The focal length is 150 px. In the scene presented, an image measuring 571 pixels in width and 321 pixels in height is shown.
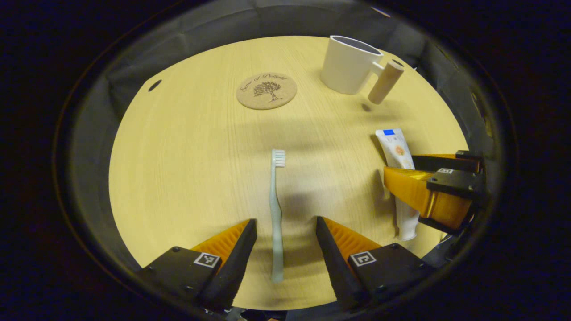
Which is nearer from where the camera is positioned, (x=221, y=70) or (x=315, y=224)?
(x=315, y=224)

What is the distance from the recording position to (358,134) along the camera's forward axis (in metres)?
0.175

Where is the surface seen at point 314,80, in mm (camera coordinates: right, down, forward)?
(49, -164, 200)

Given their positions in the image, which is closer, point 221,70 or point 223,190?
point 223,190

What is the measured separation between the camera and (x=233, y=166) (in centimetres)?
16.1

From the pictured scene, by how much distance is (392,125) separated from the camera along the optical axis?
0.603ft

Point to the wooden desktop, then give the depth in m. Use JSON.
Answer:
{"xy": [187, 169], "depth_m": 0.159}

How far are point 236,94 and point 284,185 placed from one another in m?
0.171

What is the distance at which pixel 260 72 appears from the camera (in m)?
0.204

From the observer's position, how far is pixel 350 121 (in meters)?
0.180

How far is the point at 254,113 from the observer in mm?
180

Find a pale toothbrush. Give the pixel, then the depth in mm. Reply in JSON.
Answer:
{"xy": [276, 213], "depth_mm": 146}

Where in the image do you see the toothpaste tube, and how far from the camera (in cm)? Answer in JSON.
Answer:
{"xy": [399, 154], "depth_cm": 14.6}

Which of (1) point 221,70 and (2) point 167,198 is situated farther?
(1) point 221,70

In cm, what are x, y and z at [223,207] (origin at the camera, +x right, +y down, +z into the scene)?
(-7.2, 5.5, 14.9)

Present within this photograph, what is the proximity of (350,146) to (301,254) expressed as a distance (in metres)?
0.164

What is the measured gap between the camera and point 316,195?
15.5 cm

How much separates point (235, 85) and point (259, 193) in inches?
7.96

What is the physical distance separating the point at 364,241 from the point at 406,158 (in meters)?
0.140

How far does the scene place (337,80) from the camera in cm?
17.1
